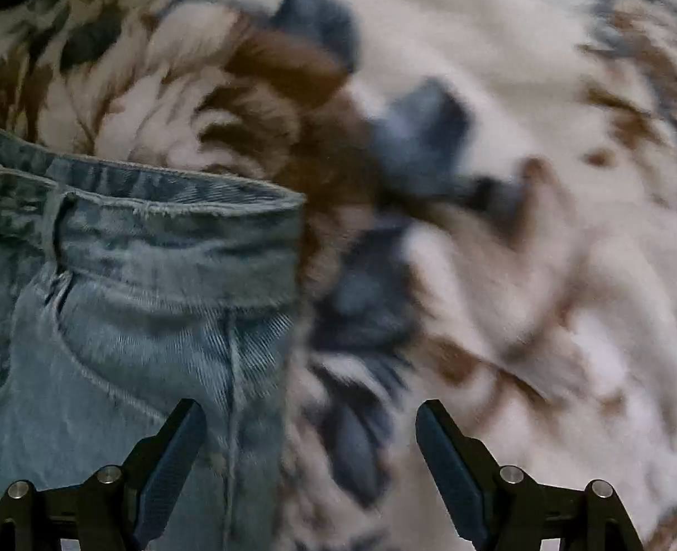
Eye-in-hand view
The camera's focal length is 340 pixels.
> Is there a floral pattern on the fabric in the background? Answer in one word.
Yes
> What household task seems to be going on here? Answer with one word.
Folding
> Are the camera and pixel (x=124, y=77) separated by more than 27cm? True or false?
False
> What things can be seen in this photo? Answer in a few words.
Denim garment, flowered blanket, two gripper fingers
